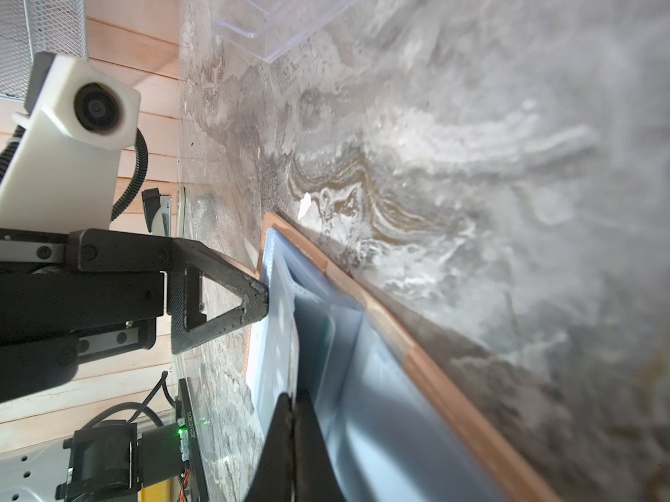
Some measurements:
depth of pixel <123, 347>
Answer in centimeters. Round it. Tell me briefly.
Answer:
The distance between the lens and pixel <123, 347> is 15 centimeters.
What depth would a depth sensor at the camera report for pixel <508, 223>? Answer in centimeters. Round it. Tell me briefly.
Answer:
Pixel <508, 223> is at a depth of 6 centimeters.
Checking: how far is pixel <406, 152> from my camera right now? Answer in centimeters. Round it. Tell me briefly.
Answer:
Relative to the camera, pixel <406, 152> sits at a depth of 8 centimeters.
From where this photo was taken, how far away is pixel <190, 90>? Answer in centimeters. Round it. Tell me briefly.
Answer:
From where the picture was taken, pixel <190, 90> is about 34 centimeters away.
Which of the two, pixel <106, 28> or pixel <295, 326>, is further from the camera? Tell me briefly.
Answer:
Comparing how far pixel <106, 28> and pixel <295, 326> are from the camera, the farther is pixel <106, 28>.
